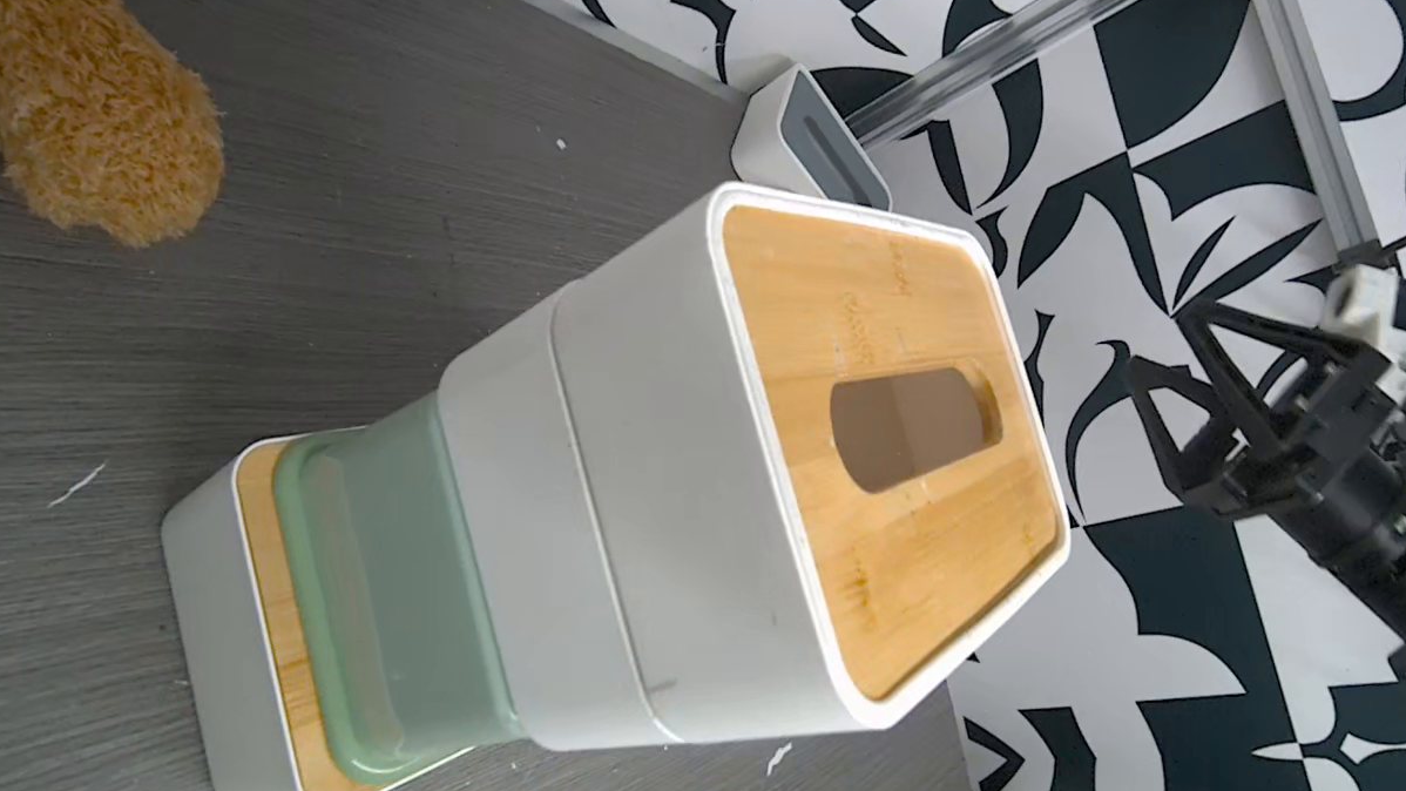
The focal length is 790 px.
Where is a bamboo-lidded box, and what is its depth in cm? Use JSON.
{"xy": [708, 513], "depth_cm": 18.0}
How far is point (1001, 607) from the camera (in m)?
0.236
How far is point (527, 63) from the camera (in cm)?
58.2
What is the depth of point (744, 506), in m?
0.174
